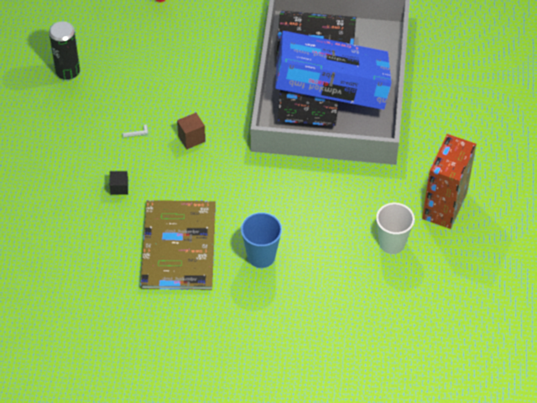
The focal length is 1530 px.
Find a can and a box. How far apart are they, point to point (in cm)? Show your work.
Can: pixel (65, 50), depth ≈ 317.5 cm
Box: pixel (333, 70), depth ≈ 306.7 cm
Gap across the image ≈ 55.5 cm
Depth gap = 317.5 − 306.7 = 10.8 cm
Distance = √(gap across the image² + depth gap²) = √(55.5² + 10.8²) = 56.5 cm
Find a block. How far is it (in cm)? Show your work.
Location: (118, 182)
Edges: (118, 171), (118, 194)
Size in the image = 194 − 171 = 23 px
Physical size ≈ 4.6 cm
Depth = focal length × physical size ÷ size in the image = 1530 × 4.6 ÷ 23 = 306.0 cm
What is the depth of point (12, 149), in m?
3.148
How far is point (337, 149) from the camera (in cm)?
310.9
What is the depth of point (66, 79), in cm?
324.9
